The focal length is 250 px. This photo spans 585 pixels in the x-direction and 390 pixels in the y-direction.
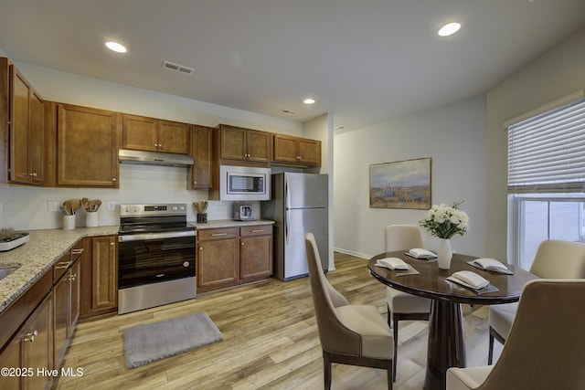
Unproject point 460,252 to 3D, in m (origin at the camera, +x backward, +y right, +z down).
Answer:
(-3.71, 2.51, 0.86)

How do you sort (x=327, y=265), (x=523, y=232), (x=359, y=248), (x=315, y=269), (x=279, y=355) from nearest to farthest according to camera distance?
(x=315, y=269)
(x=279, y=355)
(x=523, y=232)
(x=327, y=265)
(x=359, y=248)

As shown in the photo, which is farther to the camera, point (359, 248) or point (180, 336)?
point (359, 248)

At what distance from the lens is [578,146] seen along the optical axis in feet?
6.86

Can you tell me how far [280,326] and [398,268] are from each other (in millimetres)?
1414

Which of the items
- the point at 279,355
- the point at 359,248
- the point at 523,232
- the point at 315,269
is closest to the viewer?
the point at 315,269

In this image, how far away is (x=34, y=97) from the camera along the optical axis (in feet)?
7.55

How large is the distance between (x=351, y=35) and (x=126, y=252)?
3124 millimetres

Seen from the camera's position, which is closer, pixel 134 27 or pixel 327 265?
pixel 134 27

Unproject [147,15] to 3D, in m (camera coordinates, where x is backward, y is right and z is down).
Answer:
(-1.94, -1.13, -1.40)

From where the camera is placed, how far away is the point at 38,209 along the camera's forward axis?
273 centimetres

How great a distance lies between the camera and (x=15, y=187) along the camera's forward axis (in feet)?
8.59

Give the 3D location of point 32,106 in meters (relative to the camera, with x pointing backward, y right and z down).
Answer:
(-2.25, -2.36, -0.81)

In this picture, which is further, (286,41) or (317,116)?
(317,116)

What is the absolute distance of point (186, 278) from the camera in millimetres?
3074

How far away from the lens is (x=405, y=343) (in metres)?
2.19

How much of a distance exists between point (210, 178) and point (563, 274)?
365 cm

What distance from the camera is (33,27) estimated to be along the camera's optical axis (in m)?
2.08

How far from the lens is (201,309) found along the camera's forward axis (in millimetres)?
2848

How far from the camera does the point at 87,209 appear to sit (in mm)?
2867

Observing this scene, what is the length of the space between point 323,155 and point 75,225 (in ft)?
11.7

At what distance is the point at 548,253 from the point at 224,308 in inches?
119

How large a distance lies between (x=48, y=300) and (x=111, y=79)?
8.76 ft
